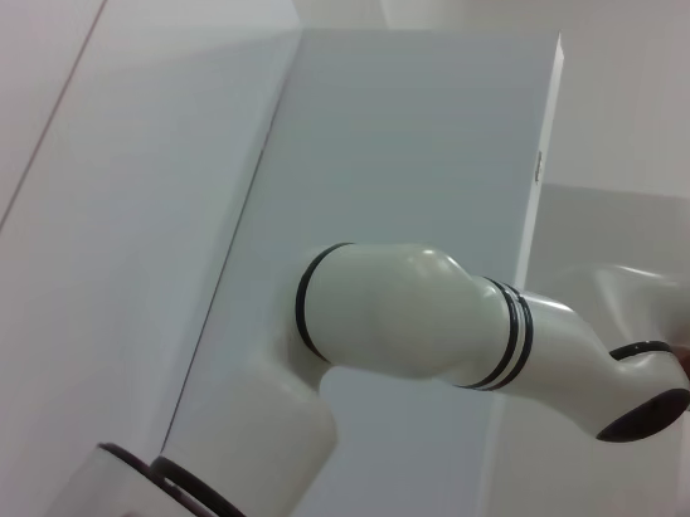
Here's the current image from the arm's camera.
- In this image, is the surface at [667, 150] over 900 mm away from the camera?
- Yes
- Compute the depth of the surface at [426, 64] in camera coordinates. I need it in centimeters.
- About 108.7 cm
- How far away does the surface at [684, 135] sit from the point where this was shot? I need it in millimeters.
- About 2112 mm
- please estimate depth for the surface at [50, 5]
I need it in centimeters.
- About 66.0 cm
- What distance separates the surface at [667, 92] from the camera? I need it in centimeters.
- About 218.1 cm
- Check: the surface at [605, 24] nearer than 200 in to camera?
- Yes
